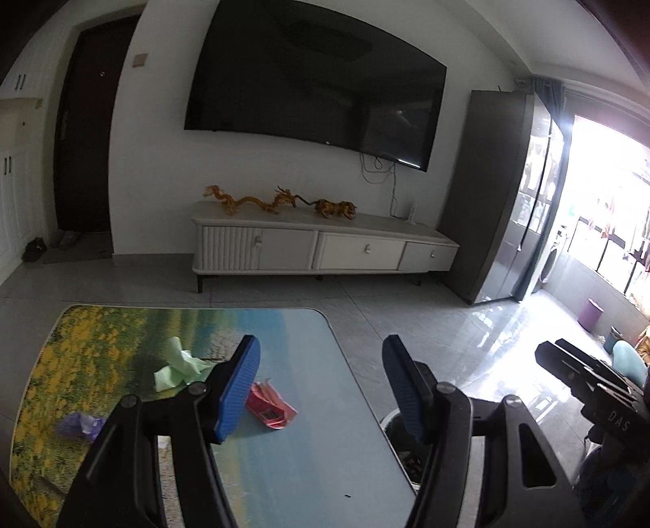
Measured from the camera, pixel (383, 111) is 4.2ft away.
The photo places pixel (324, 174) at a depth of 4.7ft.
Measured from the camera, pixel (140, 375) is 0.9ft away.
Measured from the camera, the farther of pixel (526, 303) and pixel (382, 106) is pixel (526, 303).
